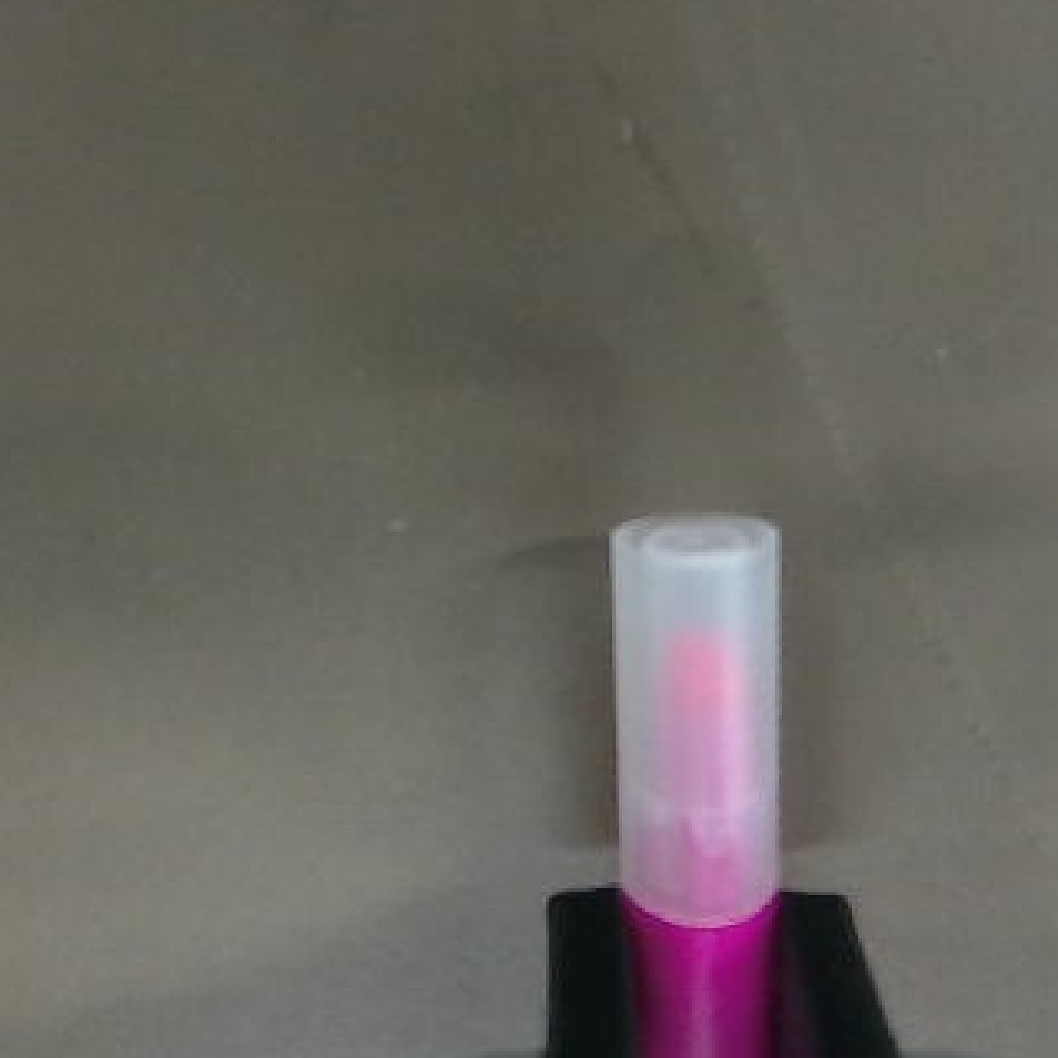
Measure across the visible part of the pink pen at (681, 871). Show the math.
True span ≈ 1.4 cm
Endpoints: (623, 871), (776, 871)
Apparent span = 776 - 623 = 153 px
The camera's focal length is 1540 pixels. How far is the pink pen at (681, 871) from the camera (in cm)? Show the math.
Distance = focal length * true span / apparent span = 1540 * 1.4 / 153 = 14.1 cm
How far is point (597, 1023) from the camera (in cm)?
13.0
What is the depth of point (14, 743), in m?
0.164
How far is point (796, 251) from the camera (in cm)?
15.2
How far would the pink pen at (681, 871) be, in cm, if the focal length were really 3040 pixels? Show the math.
Distance = focal length * true span / apparent span = 3040 * 1.4 / 153 = 27.8 cm
